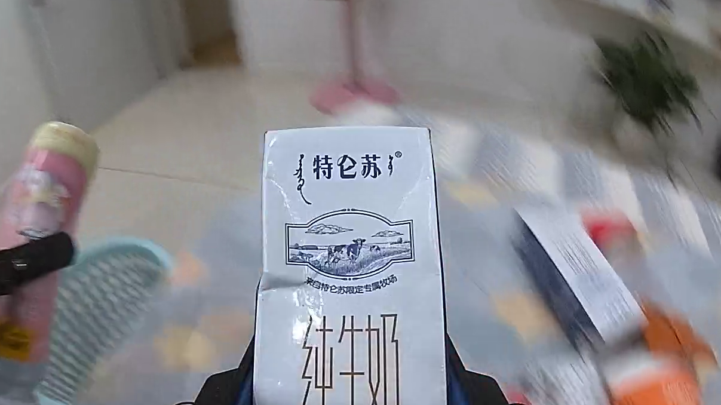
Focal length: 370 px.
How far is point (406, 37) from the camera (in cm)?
141.0
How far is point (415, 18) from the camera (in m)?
1.334
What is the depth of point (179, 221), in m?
0.984
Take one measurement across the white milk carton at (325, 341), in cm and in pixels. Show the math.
Real span ≈ 5.3 cm
Endpoints: (255, 341), (444, 341)
Span in pixels = 444 - 255 = 189 px
